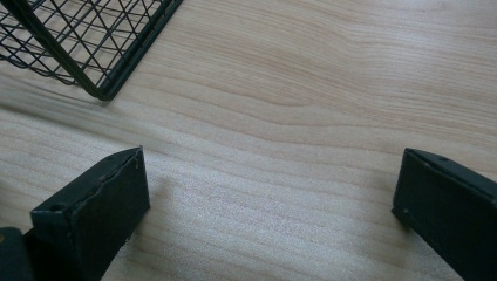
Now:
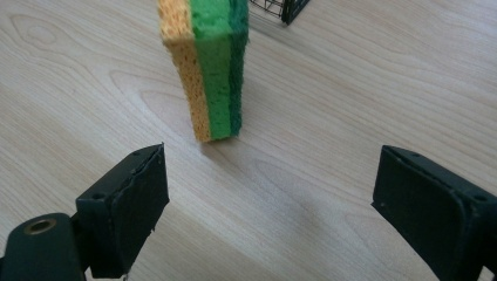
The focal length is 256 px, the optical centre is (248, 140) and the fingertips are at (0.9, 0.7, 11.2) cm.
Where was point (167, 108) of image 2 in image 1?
out of view
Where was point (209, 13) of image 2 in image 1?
out of view
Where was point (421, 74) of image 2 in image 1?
[334, 134]
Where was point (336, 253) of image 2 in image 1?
out of view
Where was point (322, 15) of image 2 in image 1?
[167, 71]
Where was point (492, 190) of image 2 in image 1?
out of view
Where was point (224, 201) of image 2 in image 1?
out of view
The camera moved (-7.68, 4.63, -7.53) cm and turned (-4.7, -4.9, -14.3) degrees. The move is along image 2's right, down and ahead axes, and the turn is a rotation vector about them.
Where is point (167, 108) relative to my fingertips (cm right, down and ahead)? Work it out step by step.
Match in image 1: out of view, so can't triangulate
Depth by eye: about 16.6 cm
Right of the camera = (x - centre x) * depth / focal length = (167 - 248) * 16.6 / 256 = -5.3 cm
Down from the camera = (y - centre y) * depth / focal length = (108 - 140) * 16.6 / 256 = -2.1 cm
Offset = (right, down, depth) - fingertips = (-5.3, -2.1, 16.6) - (0.9, 0.7, 11.2) = (-6.2, -2.8, 5.4) cm
Between the fingers? no
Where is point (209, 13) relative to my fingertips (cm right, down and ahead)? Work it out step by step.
Match in image 1: out of view, so can't triangulate
Depth by eye: about 7.3 cm
Right of the camera = (x - centre x) * depth / focal length = (209 - 248) * 7.3 / 256 = -1.1 cm
Down from the camera = (y - centre y) * depth / focal length = (13 - 140) * 7.3 / 256 = -3.6 cm
Offset = (right, down, depth) - fingertips = (-1.1, -3.6, 7.3) - (0.9, 0.7, 11.2) = (-2.0, -4.3, -3.9) cm
Between the fingers? no
